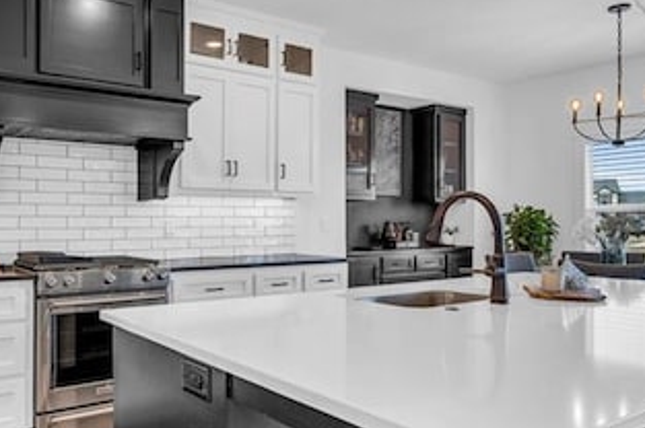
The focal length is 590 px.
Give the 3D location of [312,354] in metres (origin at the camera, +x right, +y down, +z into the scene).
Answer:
(-0.03, 0.29, 1.24)

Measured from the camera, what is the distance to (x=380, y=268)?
17.8 feet

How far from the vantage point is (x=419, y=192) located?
21.1 feet

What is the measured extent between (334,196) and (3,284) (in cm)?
309

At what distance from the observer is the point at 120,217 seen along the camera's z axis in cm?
378

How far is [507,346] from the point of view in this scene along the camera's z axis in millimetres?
1414

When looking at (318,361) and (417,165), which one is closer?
(318,361)

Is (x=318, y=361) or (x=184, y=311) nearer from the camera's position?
(x=318, y=361)

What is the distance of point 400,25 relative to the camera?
478 cm

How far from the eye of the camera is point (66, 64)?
309 centimetres

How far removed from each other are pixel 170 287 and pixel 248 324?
196 cm

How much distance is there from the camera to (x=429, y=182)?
6.29 m

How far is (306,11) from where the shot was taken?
14.2ft

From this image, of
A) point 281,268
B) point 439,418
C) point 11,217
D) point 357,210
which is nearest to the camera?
point 439,418

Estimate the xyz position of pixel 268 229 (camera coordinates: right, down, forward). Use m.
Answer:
(-0.46, 0.13, 4.81)

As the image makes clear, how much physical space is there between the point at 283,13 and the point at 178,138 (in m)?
1.38

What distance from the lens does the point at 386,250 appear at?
5.76 metres

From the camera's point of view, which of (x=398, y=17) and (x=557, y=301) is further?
(x=398, y=17)

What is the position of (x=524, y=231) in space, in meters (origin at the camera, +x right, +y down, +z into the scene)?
(1.85, 0.18, 6.24)

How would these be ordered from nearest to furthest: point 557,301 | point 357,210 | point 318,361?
point 318,361
point 557,301
point 357,210

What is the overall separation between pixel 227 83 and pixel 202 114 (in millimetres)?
316

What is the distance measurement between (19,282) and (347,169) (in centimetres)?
331

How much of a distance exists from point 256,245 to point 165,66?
5.56ft
